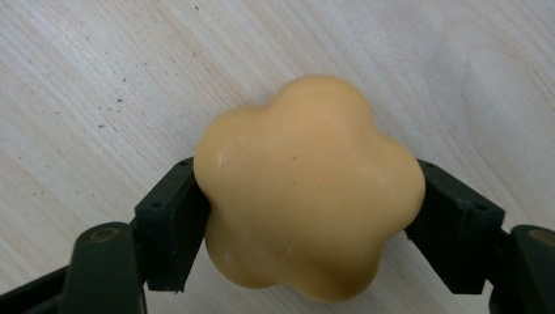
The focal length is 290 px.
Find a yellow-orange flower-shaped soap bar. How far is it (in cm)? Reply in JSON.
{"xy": [310, 182], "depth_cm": 6.7}
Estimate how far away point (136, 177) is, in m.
0.108
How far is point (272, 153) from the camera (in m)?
0.067
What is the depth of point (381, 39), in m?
0.099
